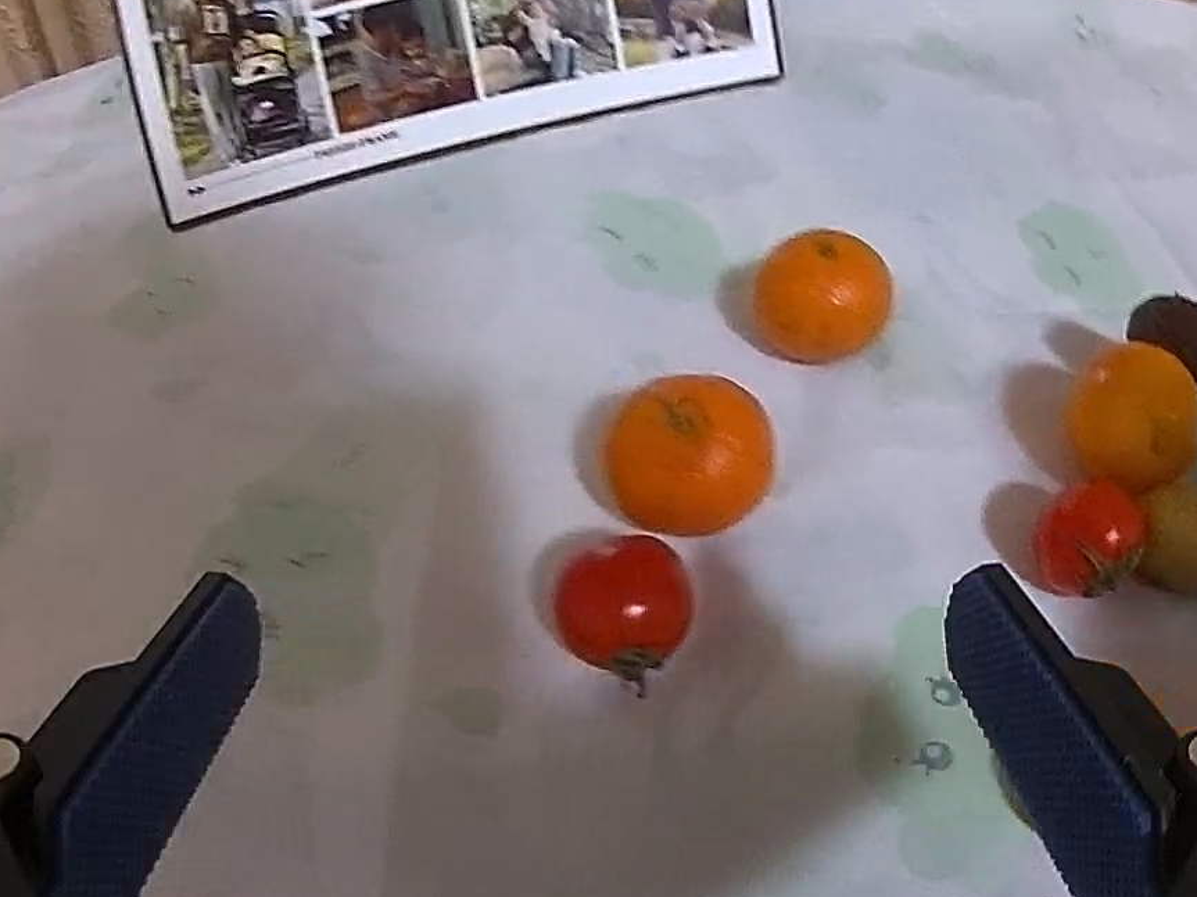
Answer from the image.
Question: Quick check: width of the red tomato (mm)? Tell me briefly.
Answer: Maybe 29 mm.

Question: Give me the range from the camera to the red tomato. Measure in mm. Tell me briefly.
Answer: Roughly 159 mm from the viewpoint.

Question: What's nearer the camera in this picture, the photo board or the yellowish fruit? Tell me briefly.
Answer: Closer: the yellowish fruit

